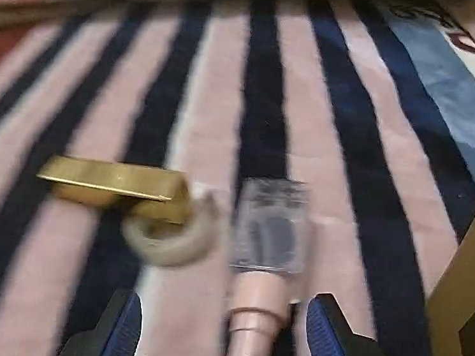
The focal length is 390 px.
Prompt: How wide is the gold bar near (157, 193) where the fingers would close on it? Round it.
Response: Best guess: 2 cm.

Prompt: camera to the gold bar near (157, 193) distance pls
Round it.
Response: The gold bar near (157, 193) sits about 18 cm away.

